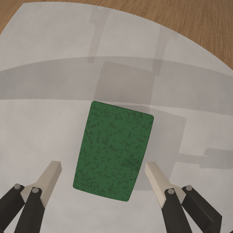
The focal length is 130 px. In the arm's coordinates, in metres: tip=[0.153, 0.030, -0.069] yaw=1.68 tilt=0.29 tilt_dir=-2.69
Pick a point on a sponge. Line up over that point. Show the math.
Sponge: at (112, 151)
Going straight down, the gripper lands at: (106, 158)
Error right in the image ≈ 0.007 m
Error up in the image ≈ 0.008 m
Image right, in the arm's axes = (cos(yaw), sin(yaw)) = (cos(1.68), sin(1.68)) = (-0.109, 0.994)
Image up, in the arm's axes = (-sin(yaw), cos(yaw)) = (-0.994, -0.109)
Move = error right × image right + error up × image up = 0.007 × (-0.109, 0.994) + 0.008 × (-0.994, -0.109) = (-0.009, 0.006) m
Target = tip + move = (0.153, 0.030) + (-0.009, 0.006) = (0.144, 0.036) m
Length of the move = √((-0.009)² + 0.006²) = 0.011 m
Lined up already (within 0.02 m)? 0.011 < 0.02, so yes
